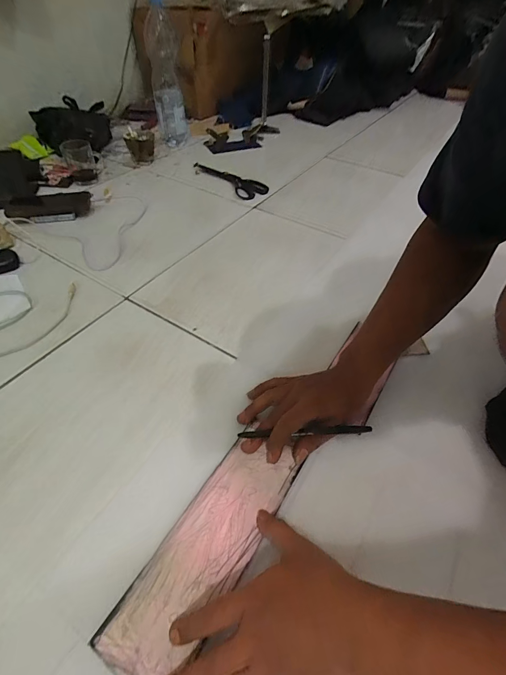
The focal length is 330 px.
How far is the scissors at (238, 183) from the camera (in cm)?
88.3
